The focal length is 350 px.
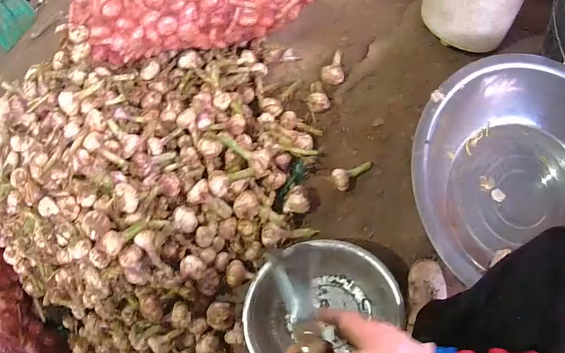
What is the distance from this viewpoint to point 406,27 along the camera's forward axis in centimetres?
98.2

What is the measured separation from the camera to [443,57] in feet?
2.965

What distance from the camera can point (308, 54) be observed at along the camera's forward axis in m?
1.020

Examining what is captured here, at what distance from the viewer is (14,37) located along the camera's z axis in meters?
2.133

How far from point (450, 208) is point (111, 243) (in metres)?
0.757

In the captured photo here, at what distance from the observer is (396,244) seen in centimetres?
76.1

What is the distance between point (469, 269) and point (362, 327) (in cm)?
33.7

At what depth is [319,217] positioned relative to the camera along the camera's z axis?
2.726 ft

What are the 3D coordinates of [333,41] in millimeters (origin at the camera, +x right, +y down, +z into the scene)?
(157, -424, 1030)

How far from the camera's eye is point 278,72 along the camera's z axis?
1.012 m

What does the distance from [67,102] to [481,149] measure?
1.042m

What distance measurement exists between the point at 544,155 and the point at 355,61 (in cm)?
61.3

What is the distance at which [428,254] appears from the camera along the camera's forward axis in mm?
740

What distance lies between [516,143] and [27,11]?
10.754 feet

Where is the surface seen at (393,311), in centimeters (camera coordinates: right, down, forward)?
(22.1, 27.5, 64.6)

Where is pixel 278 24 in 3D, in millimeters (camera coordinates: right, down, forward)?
(-14, -439, 943)

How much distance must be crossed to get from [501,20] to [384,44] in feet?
1.224

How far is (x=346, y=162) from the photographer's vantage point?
86.6 cm
